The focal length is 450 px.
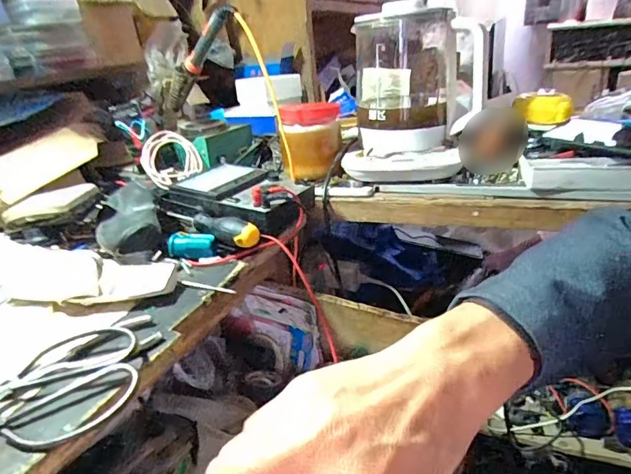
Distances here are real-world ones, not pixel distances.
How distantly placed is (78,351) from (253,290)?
0.840ft

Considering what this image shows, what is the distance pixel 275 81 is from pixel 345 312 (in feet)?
1.662

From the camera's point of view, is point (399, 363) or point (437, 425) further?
point (399, 363)

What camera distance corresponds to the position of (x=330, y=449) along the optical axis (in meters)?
0.199

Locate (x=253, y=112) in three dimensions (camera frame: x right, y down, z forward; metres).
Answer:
(-0.133, -0.266, 0.971)

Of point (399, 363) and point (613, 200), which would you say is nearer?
point (399, 363)

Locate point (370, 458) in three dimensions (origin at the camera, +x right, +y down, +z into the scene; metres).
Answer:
(0.024, 0.097, 0.199)

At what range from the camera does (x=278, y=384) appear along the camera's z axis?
1.774 feet

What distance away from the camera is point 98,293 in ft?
1.455

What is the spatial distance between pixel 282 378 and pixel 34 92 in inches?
21.31

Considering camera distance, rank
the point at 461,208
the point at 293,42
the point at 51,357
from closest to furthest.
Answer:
the point at 51,357 < the point at 461,208 < the point at 293,42

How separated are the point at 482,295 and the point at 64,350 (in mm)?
331

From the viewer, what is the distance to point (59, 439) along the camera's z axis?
0.972ft

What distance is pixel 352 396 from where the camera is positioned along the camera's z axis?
0.225 m

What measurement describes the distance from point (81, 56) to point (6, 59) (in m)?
0.118

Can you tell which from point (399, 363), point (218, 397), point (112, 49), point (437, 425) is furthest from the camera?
point (112, 49)

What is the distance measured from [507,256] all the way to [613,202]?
47.4cm

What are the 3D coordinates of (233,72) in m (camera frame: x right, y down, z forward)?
(-0.195, -0.389, 1.076)

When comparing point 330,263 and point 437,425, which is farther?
point 330,263

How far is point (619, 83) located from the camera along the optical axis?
2.355 meters

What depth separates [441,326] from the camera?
0.885 feet

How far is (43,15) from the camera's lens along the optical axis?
601 mm

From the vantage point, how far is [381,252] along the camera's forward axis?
3.111 feet
